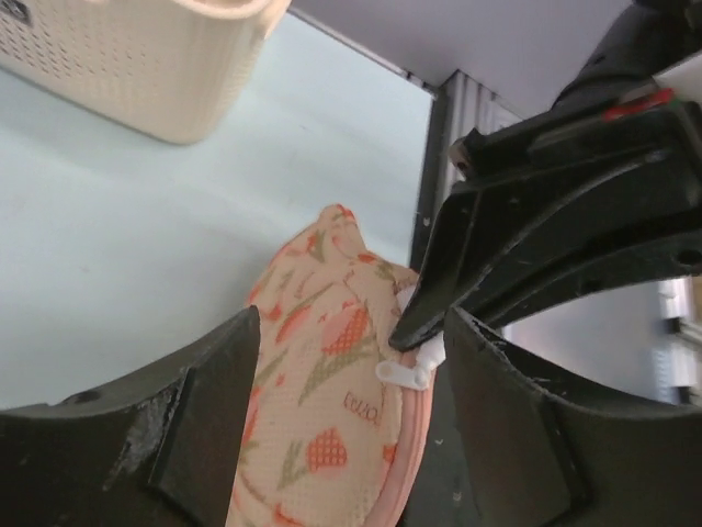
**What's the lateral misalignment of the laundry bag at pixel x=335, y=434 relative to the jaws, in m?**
left 0.007

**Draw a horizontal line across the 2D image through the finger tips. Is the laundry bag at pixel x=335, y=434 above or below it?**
below

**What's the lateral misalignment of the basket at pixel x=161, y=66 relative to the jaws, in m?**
left 0.150

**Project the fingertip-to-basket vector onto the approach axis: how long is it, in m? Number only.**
0.255

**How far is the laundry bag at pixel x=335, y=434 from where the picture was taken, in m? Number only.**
0.185

